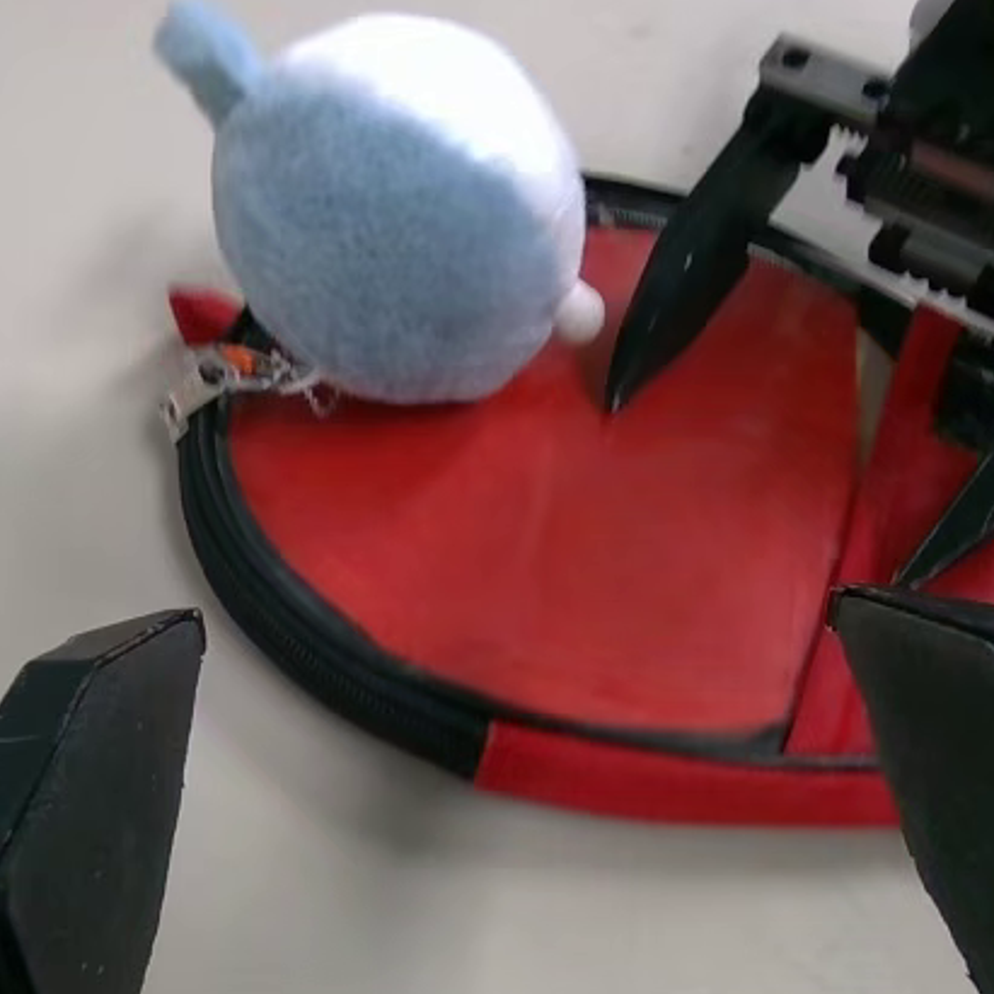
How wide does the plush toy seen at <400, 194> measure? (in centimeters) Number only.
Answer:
6.9
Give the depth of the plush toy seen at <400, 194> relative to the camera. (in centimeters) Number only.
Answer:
17.2
